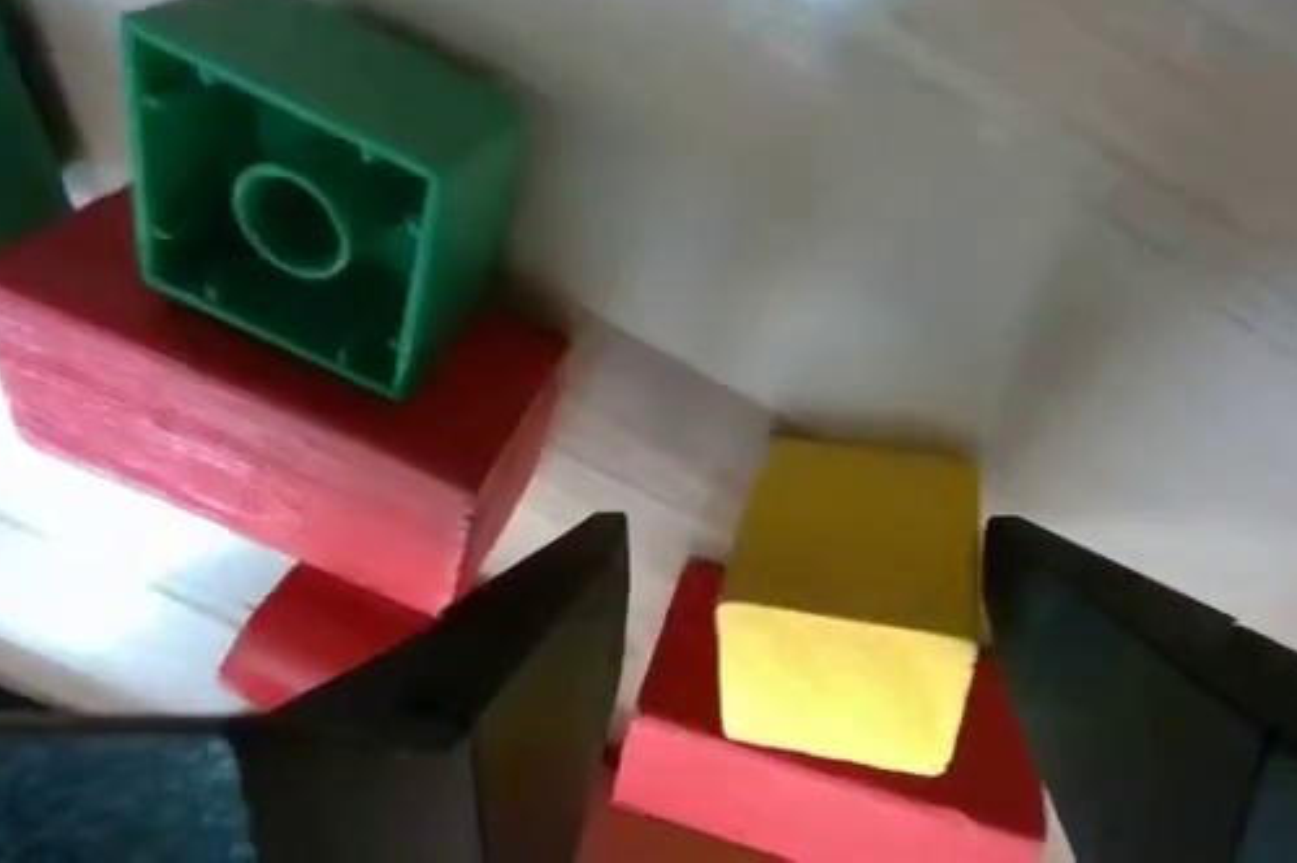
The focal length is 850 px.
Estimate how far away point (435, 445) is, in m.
0.096
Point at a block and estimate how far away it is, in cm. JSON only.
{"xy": [851, 601], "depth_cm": 9.4}
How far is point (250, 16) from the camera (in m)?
0.083
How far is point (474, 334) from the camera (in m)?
0.110
